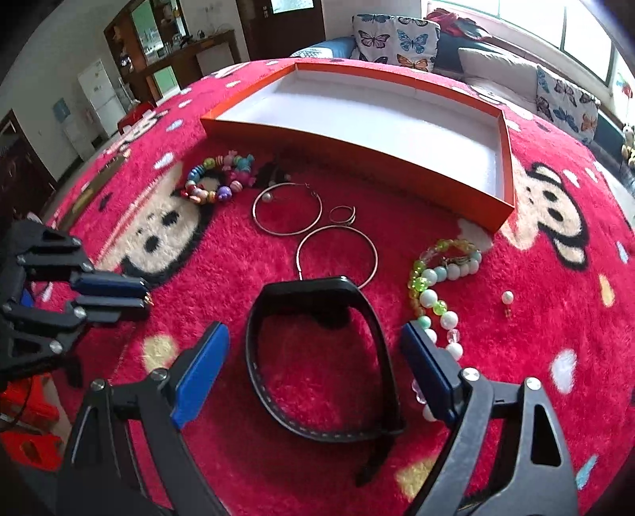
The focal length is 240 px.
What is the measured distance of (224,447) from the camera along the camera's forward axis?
3.51 inches

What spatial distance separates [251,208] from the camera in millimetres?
168

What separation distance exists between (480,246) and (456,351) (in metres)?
0.077

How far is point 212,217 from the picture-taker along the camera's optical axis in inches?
6.62

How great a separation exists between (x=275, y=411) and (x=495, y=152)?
28.5cm

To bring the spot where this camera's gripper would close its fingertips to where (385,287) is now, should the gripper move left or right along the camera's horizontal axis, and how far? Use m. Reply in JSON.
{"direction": "right", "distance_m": 0.036}

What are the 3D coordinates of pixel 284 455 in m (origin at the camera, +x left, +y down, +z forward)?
(0.016, 0.093, 0.087)

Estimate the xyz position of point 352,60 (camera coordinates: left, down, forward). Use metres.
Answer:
(-0.070, -0.404, 0.369)

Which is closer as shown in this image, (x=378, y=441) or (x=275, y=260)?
(x=378, y=441)

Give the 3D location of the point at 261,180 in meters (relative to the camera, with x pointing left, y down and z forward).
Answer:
(0.045, -0.064, 0.184)

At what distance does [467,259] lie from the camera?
0.423ft

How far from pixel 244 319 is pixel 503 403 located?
0.126 meters

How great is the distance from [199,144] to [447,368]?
0.299 meters

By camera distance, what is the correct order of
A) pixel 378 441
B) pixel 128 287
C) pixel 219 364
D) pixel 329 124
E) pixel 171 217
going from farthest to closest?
pixel 329 124
pixel 171 217
pixel 128 287
pixel 219 364
pixel 378 441

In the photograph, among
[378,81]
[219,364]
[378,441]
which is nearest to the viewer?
[378,441]

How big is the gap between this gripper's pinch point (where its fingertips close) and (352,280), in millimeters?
31

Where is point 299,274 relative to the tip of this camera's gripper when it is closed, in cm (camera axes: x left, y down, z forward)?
(1.2, -2.8, 0.9)

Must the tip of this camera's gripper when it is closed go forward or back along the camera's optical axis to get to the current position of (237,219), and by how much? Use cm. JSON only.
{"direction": "forward", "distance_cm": 3.4}

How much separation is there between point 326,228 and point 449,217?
0.287 ft

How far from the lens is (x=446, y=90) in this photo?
8.36 inches

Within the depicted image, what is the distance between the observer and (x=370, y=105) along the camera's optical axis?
0.775ft

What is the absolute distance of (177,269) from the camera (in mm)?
147

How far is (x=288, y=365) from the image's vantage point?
111mm

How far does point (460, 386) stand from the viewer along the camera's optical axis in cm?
6.4

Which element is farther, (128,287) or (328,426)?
(128,287)

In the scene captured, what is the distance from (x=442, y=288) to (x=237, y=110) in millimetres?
289
